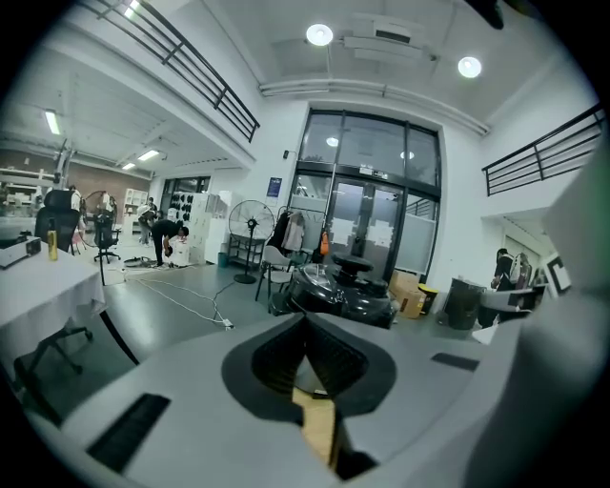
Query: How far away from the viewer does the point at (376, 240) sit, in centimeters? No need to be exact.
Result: 296 centimeters
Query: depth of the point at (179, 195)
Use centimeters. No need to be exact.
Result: 404 centimeters
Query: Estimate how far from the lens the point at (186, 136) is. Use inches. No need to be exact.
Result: 81 inches
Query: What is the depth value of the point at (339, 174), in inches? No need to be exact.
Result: 120 inches
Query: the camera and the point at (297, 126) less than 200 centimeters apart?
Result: No
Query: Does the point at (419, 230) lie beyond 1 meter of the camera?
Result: Yes
